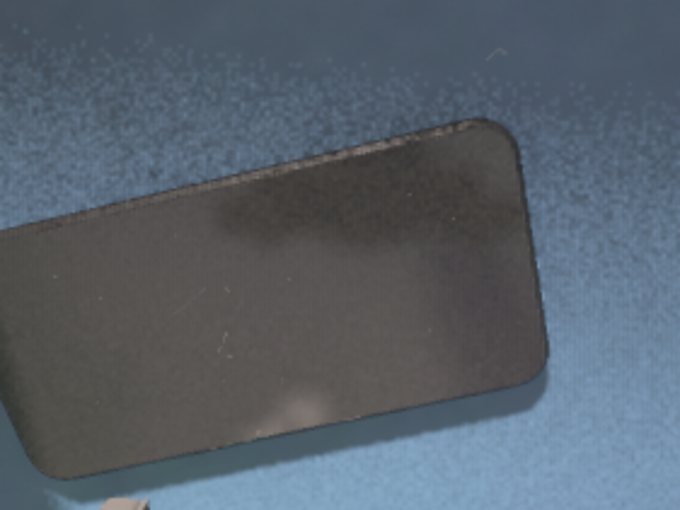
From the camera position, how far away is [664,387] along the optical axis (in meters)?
0.218

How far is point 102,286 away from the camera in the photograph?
20.7cm

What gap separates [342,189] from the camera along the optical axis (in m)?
0.198

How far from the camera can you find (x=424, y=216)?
0.199 m

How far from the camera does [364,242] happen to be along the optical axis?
0.662 feet

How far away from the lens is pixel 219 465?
0.229m
